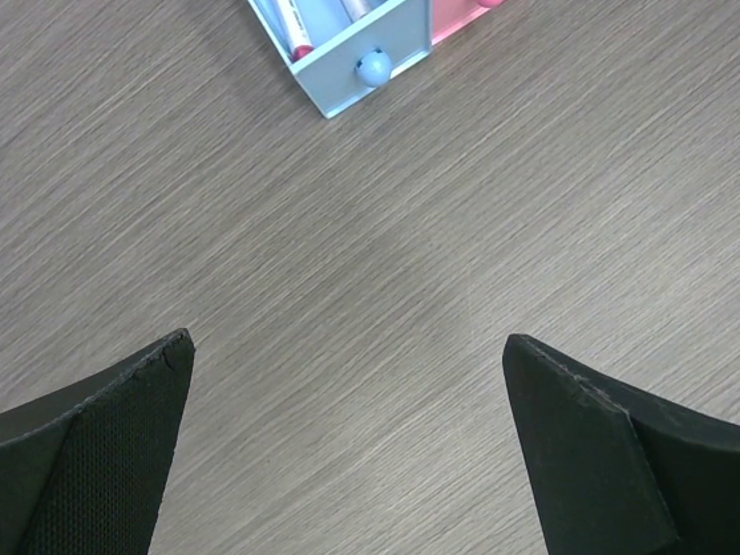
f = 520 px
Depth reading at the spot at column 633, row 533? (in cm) 8 centimetres
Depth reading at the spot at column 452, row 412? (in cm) 30 centimetres
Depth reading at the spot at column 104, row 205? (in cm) 32 centimetres
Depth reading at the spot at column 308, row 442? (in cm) 31 centimetres
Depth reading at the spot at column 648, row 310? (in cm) 30 centimetres
